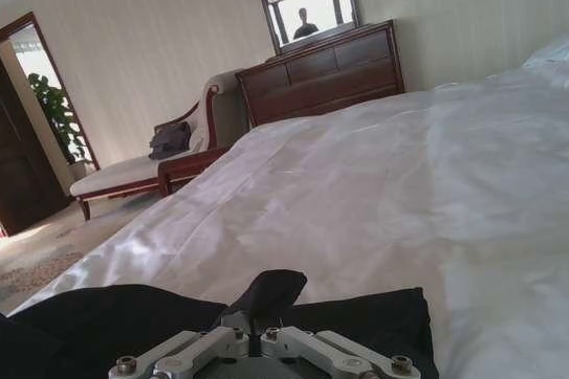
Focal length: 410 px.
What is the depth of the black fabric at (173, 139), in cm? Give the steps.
Actual size: about 37.2 cm
Edge pixels: (151, 147), (190, 134)
Size in the image = sqrt((190 - 151)^2 + (147 - 134)^2) = 41 px
Distance from the camera = focal length * actual size / size in the image = 410 * 37.2 / 41 = 372.0 cm
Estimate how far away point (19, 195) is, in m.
4.725
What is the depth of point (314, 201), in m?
0.715
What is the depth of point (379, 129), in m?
1.032
